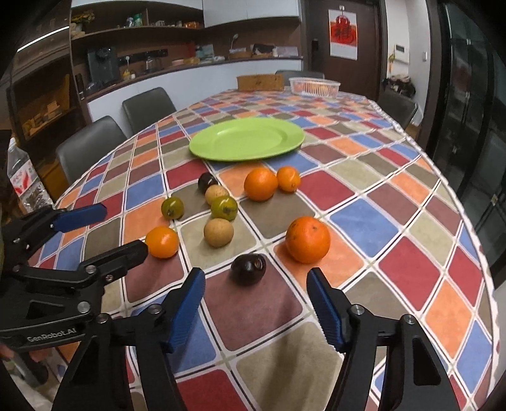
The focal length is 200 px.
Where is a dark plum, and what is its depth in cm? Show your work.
Location: (248, 268)
Endpoints: (230, 271), (266, 268)
Size in pixels = √((266 - 230)² + (271 - 268)²) = 36 px
Real size ≈ 2.8 cm
Distance from the camera = focal length · real size / size in pixels = 200 · 2.8 / 36 = 15.6 cm
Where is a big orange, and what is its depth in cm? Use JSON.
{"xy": [307, 239], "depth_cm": 15.1}
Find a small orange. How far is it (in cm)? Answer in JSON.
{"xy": [162, 242], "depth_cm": 16.5}
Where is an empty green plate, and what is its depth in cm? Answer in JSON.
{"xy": [246, 139], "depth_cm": 36.2}
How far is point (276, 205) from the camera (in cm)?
22.3
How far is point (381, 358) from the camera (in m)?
0.097
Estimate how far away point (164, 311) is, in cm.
7.2
